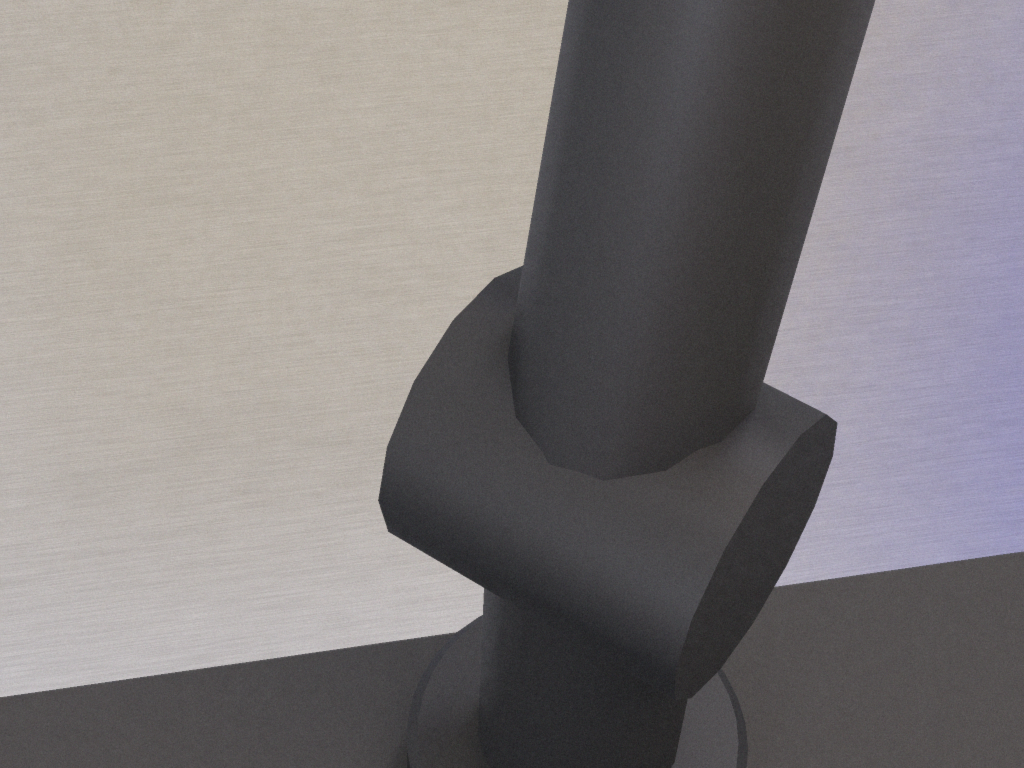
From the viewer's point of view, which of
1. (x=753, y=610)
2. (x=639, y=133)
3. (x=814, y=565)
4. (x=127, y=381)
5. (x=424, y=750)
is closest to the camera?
(x=639, y=133)

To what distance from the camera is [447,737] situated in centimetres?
66.1

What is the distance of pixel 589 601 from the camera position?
1.688ft

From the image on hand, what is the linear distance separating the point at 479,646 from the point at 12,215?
1.323 meters

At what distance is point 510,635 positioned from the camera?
22.74 inches

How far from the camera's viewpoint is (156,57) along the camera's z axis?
205.2cm

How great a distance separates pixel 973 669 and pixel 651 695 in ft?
0.644

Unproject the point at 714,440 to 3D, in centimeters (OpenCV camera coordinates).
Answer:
(5.5, 1.5, 50.2)

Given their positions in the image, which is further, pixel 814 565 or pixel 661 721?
pixel 814 565

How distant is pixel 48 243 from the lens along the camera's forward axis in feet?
6.099

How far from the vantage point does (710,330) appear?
1.545ft

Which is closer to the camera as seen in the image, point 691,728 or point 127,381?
point 691,728

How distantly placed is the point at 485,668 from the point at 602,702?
5.2cm

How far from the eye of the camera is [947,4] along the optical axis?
7.103 ft

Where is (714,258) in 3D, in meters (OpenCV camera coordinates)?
(0.050, -0.031, 0.454)

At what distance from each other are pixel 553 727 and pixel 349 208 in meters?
1.353

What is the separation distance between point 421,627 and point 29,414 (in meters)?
0.434

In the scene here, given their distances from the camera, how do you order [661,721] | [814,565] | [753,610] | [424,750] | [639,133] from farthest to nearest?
1. [814,565]
2. [424,750]
3. [661,721]
4. [753,610]
5. [639,133]

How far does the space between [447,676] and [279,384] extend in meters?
1.095

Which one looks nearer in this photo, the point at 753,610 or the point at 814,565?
the point at 753,610

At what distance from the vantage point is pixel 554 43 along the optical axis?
2.093 metres

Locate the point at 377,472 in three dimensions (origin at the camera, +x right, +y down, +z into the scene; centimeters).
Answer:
(-12.3, 8.1, 168.5)

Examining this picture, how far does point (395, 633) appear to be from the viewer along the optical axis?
5.161 ft
